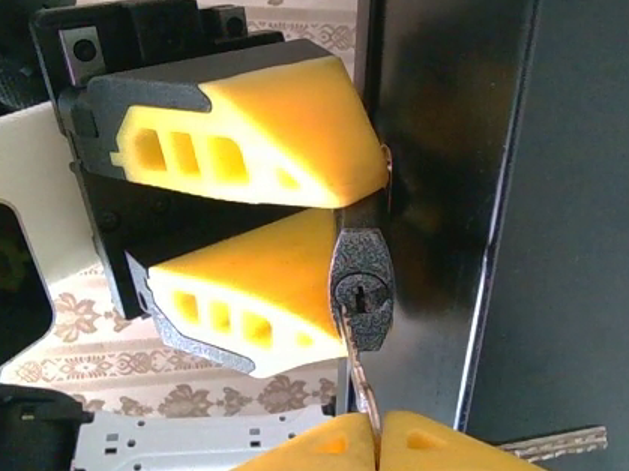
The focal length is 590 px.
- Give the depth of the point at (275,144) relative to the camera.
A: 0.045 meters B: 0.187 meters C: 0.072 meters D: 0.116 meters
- D
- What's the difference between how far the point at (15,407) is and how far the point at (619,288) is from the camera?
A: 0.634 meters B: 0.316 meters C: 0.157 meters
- B
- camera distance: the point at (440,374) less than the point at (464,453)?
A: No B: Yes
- A
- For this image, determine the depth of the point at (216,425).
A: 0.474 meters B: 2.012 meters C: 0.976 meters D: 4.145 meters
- A
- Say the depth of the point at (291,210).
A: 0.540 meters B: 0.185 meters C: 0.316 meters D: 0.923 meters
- B
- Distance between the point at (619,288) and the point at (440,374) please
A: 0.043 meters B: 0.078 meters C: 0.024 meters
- A
